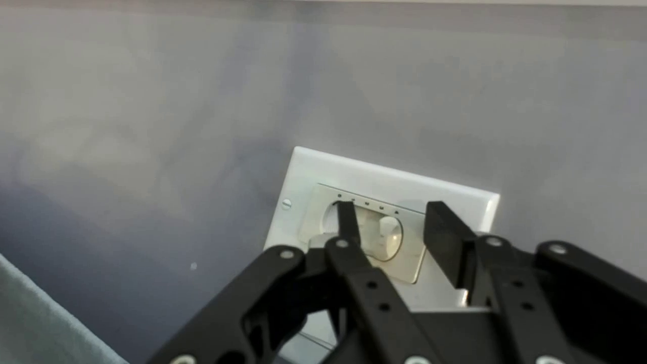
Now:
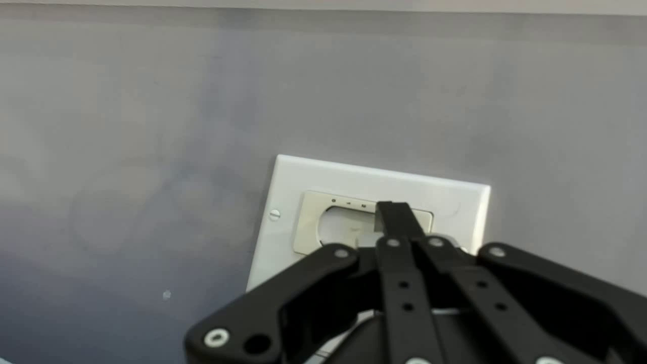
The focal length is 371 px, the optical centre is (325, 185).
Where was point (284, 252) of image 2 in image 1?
[292, 241]
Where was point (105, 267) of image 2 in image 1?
[147, 236]
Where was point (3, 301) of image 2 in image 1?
[72, 255]
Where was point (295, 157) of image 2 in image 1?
[311, 150]
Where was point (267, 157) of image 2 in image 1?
[286, 148]
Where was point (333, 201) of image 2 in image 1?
[339, 196]
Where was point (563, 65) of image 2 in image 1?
[596, 67]
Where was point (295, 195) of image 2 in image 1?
[306, 187]
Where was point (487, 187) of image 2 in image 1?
[496, 195]
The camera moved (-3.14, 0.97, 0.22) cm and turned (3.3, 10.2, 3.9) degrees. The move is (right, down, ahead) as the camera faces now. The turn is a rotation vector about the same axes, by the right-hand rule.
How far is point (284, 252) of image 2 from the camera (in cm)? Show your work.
Same point in image 1: (292, 241)
Lens distortion: small
With the camera's turn undone = (292, 241) rotated by (-3.3, -10.2, -3.9) degrees = (228, 270)
Disparity in x = 228 - 284 = -56 px
Pixels from centre = 228 - 325 = -97 px
Depth = (focal length * move right - pixels from centre * move ahead) / disparity = (371 * (-3.14) - (-97) * 0.22) / (-56) = (-1164.94 - (-21.34)) / (-56) = -1143.6 / (-56) = 20.4 cm
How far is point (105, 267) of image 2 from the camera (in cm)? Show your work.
Same point in image 1: (147, 236)
Lens distortion: small
With the camera's turn undone = (147, 236) rotated by (-3.3, -10.2, -3.9) degrees = (60, 281)
Disparity in x = 60 - 105 = -45 px
Pixels from centre = 60 - 325 = -265 px
Depth = (focal length * move right - pixels from centre * move ahead) / disparity = (371 * (-3.14) - (-265) * 0.22) / (-45) = (-1164.94 - (-58.3)) / (-45) = -1106.64 / (-45) = 24.6 cm
